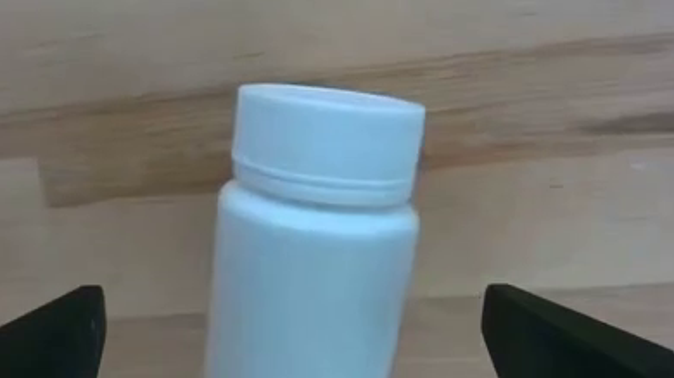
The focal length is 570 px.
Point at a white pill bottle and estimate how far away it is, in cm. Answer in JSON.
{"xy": [315, 318], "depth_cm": 10.2}
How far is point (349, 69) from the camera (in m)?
0.124
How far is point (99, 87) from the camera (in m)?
0.128
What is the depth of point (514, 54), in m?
0.121
